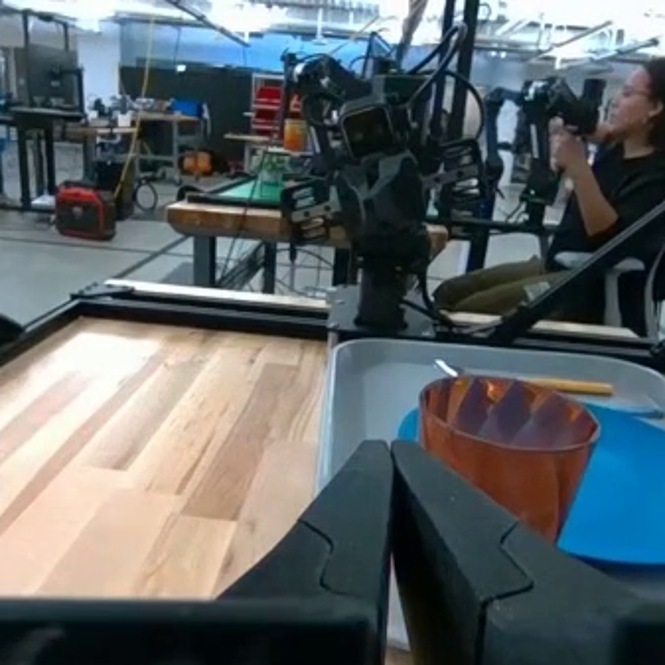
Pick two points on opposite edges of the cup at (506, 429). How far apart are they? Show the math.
Physical size ≈ 9.1 cm
Endpoints: (440, 380), (579, 484)
Apparent size = √((579 - 440)² + (484 - 380)²) = 174 px
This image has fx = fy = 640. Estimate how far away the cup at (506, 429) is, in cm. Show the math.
Depth = focal length × physical size / apparent size = 640 × 9.1 / 174 = 33.5 cm
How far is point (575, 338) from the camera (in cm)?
79.4
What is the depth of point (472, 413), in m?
0.36
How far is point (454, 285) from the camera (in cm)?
228.8
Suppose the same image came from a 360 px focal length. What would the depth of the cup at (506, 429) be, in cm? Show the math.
Depth = focal length × physical size / apparent size = 360 × 9.1 / 174 = 18.8 cm
